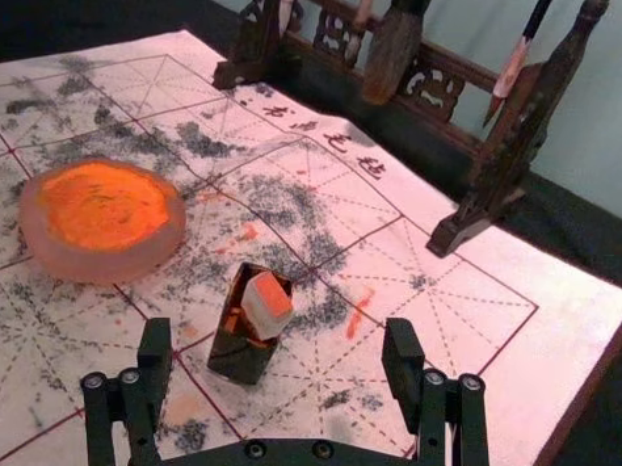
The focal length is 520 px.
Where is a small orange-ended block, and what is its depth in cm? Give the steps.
Position in the image: (267, 305)
Edges: (251, 280), (281, 330)
Size in pixels = √((281 - 251)² + (330 - 280)²) = 58 px
Real size ≈ 2.3 cm
Distance = focal length × real size / size in pixels = 520 × 2.3 / 58 = 20.6 cm
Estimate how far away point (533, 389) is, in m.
0.262
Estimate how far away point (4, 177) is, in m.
0.335
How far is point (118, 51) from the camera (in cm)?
51.8
